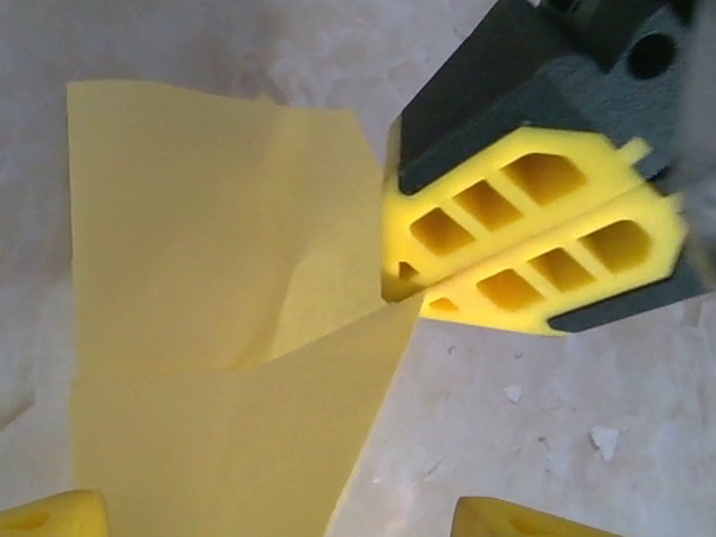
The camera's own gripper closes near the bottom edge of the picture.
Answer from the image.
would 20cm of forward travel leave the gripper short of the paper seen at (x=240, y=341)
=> No
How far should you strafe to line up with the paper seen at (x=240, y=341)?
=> 1.2cm left
